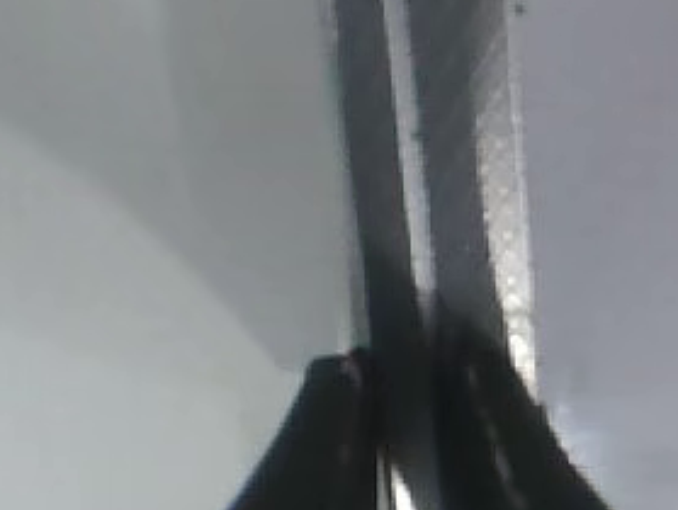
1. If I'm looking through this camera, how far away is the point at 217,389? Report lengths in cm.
13.4 cm
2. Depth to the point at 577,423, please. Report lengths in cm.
12.6 cm
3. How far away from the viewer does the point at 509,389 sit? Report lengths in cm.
10.9 cm
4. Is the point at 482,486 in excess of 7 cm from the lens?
yes
